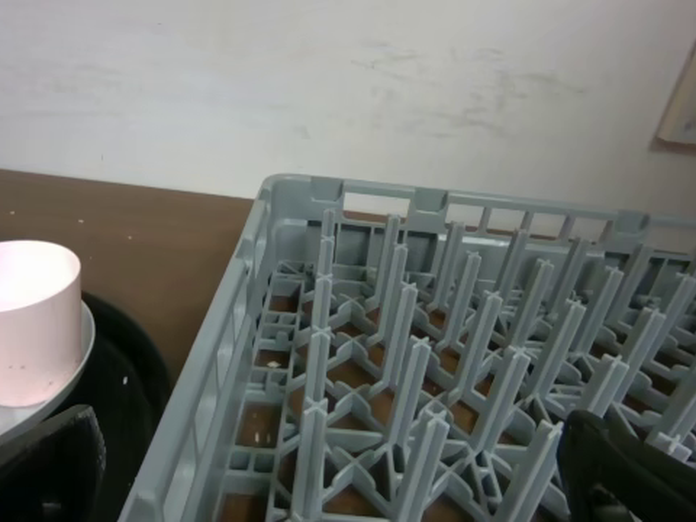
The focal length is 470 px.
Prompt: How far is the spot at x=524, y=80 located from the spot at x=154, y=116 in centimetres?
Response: 45.1

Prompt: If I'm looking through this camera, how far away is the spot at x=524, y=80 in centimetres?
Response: 55.6

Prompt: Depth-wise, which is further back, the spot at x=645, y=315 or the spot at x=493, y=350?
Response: spot at x=493, y=350

